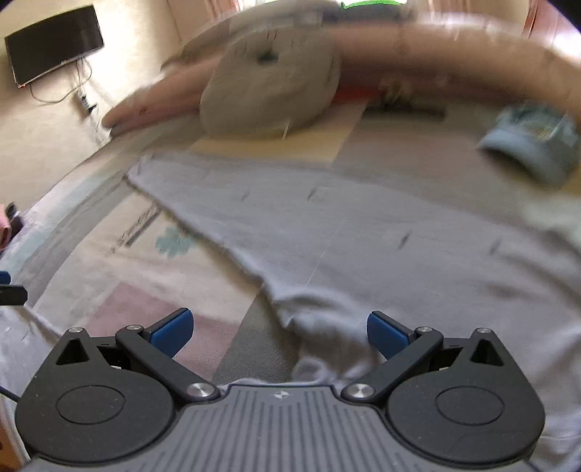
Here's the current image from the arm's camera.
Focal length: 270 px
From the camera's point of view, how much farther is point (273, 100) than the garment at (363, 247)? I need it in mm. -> 215 millimeters
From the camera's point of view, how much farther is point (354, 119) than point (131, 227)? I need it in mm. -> 98 millimeters
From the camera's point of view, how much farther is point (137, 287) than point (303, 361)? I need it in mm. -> 104 millimeters
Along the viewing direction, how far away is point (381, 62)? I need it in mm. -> 470 millimeters
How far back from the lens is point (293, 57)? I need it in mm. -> 441 millimeters
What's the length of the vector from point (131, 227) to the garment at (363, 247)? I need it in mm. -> 314 millimeters
